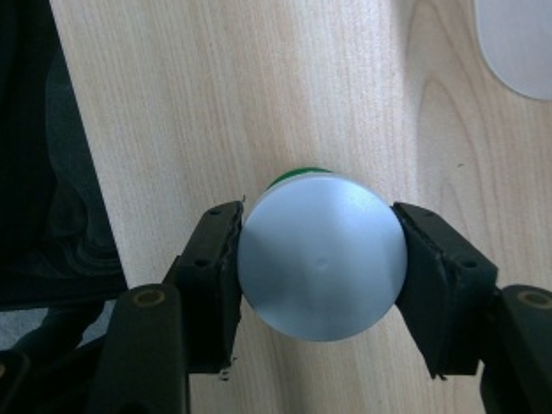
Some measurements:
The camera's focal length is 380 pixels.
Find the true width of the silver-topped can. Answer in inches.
Approximately 1.5 inches.

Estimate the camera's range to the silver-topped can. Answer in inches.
Approximately 3.4 inches.

